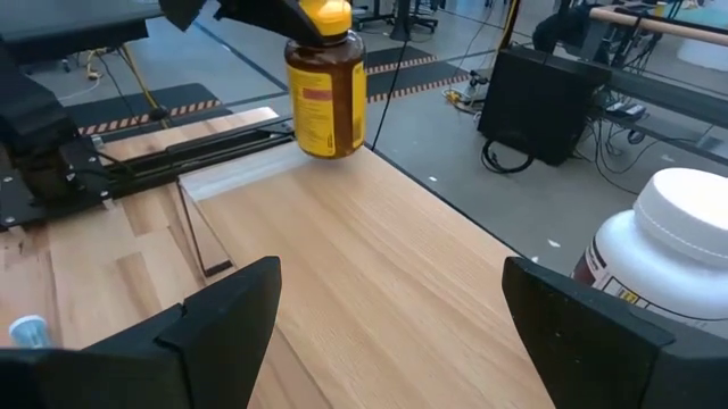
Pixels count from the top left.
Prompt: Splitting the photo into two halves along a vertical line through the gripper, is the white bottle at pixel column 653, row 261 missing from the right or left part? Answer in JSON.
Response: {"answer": "left"}

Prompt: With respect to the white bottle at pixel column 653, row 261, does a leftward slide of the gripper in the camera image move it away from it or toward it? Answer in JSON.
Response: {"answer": "away from it"}

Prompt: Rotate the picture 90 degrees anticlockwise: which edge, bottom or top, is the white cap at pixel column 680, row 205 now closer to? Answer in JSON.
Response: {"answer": "top"}

